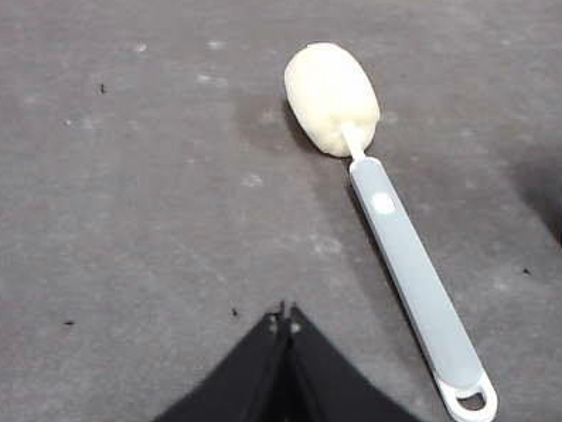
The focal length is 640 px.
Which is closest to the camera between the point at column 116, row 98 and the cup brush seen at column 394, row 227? cup brush seen at column 394, row 227
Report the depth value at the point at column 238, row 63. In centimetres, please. 52
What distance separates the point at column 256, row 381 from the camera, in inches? 4
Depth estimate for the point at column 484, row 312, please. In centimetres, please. 29
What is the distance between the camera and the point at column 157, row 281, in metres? 0.31
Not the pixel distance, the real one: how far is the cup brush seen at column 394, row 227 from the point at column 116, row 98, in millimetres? 248
